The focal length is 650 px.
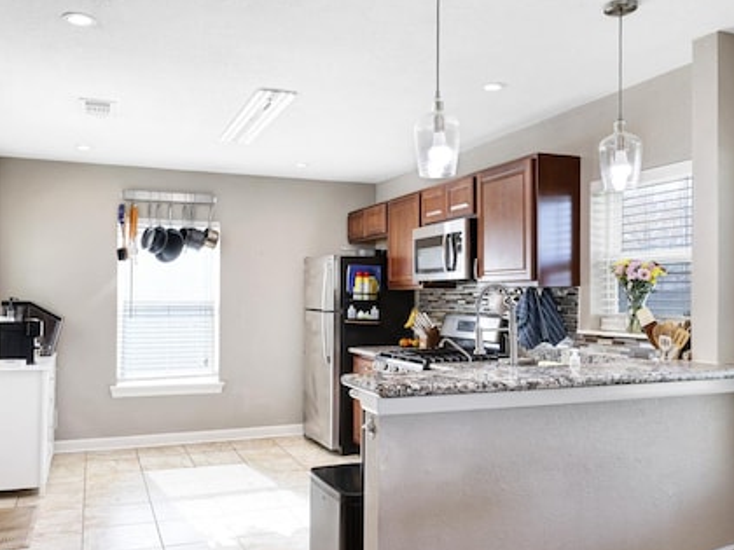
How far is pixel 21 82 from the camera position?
3390 millimetres

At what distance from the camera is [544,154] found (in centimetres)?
380

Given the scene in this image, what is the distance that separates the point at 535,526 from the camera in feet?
7.71

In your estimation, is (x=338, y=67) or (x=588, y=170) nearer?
(x=338, y=67)

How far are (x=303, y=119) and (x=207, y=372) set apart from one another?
281 cm

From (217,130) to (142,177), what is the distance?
1.63 meters

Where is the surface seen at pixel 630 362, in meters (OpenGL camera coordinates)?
(1.15, -0.39, -2.91)

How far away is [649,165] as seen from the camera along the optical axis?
3427mm

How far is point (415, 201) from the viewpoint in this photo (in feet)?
16.7

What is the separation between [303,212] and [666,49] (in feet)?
12.5

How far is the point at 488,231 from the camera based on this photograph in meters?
4.17

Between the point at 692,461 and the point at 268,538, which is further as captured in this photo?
the point at 268,538

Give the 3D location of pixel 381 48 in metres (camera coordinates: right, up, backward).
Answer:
(0.06, 1.02, -2.97)

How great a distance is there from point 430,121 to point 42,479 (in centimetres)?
365

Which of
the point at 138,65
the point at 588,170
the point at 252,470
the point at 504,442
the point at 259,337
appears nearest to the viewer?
the point at 504,442

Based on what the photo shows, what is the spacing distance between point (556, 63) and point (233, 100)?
1.75 m

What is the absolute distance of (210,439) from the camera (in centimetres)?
583

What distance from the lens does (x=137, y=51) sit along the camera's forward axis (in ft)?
9.74

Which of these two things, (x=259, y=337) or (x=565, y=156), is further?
(x=259, y=337)

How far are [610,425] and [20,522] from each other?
3.30 m

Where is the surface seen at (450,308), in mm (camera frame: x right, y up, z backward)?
(666, -272, -5325)

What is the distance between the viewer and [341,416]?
17.9ft

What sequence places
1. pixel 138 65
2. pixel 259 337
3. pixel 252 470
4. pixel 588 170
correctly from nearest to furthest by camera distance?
pixel 138 65 → pixel 588 170 → pixel 252 470 → pixel 259 337
